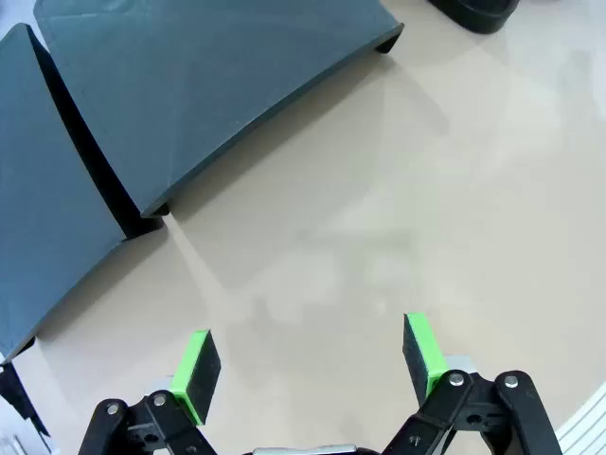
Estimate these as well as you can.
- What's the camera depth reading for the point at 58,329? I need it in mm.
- about 283 mm
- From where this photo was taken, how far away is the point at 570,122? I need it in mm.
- about 223 mm
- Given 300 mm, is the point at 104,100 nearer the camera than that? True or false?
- true
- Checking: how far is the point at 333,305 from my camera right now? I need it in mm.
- about 243 mm
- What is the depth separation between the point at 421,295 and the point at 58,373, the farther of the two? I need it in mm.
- about 46 mm
